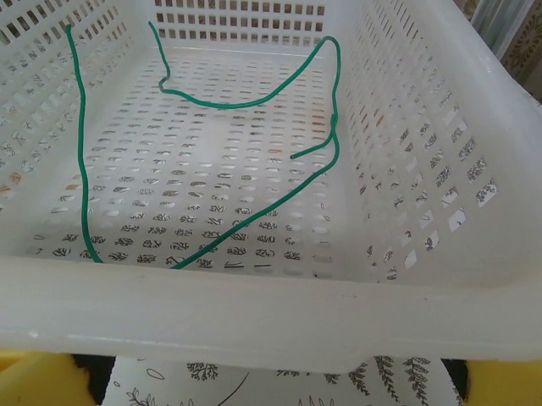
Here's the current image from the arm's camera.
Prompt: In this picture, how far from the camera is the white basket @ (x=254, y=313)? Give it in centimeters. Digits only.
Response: 6.4

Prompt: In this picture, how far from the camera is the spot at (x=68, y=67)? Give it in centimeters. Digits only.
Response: 22.3

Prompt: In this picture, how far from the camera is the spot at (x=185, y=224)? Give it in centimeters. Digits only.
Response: 19.6

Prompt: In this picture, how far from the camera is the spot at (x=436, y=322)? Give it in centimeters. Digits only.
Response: 6.5

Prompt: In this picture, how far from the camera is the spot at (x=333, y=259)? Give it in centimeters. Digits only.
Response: 18.5

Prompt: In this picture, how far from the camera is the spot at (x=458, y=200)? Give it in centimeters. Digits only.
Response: 12.0

